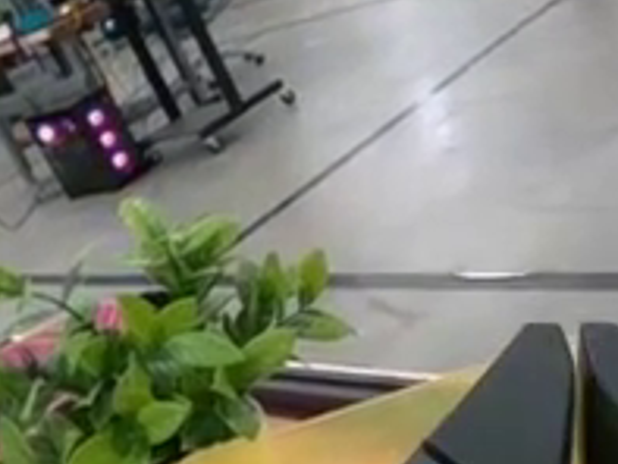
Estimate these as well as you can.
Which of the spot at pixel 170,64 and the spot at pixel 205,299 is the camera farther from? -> spot at pixel 170,64
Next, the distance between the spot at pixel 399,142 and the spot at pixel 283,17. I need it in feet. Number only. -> 9.4
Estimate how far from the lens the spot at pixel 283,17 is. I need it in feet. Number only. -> 22.3
